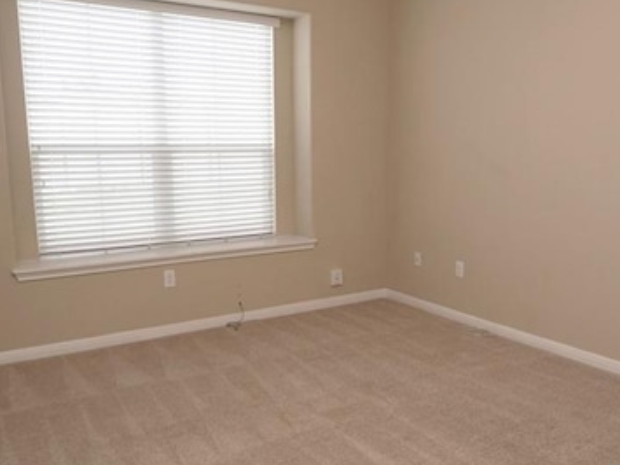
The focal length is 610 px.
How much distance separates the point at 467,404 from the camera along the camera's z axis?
2.90m

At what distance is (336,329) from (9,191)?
2.11 meters

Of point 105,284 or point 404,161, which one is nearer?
point 105,284

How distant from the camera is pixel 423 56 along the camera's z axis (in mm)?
4446

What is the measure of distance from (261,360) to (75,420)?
3.43 ft

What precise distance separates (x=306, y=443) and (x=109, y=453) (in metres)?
0.80

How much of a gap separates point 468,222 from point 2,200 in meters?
2.84

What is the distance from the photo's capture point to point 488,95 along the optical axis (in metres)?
3.91

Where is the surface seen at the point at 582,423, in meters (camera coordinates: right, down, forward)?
(1.25, 0.88, 2.62)

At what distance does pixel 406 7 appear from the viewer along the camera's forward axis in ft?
15.0

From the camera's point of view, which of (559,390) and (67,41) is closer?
(559,390)

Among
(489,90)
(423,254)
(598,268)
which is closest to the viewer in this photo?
(598,268)

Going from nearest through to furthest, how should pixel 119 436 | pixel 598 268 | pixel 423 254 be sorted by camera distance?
pixel 119 436
pixel 598 268
pixel 423 254

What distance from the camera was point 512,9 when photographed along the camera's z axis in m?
3.68

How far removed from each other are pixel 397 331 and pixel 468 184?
113 cm

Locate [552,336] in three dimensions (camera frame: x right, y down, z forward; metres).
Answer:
(1.50, 0.64, 3.56)

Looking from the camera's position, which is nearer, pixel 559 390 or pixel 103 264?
pixel 559 390

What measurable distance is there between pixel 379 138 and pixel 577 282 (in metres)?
2.05

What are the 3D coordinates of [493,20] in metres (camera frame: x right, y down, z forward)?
(1.18, -1.36, 3.82)

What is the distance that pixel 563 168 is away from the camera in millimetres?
3414

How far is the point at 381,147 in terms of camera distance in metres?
4.87

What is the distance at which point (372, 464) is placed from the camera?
93.8 inches

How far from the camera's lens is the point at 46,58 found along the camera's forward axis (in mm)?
3858
